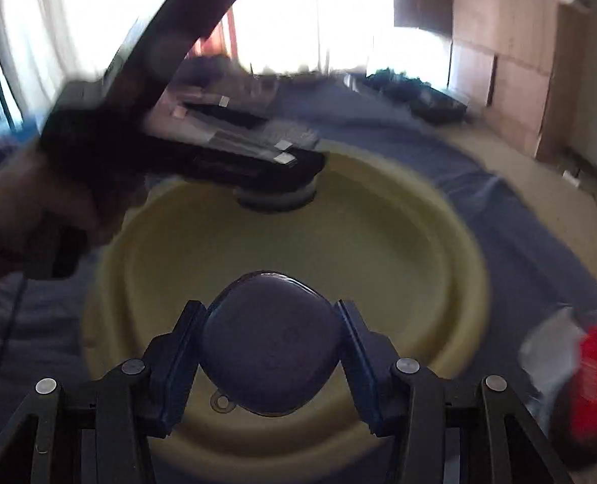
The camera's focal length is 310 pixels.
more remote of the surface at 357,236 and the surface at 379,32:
The surface at 379,32
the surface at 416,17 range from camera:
153.3cm
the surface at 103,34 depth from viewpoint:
111.0cm
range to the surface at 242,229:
25.3cm
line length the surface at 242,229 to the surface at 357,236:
9.4cm
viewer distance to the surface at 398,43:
173.2cm
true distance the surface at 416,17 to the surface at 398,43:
24.6cm
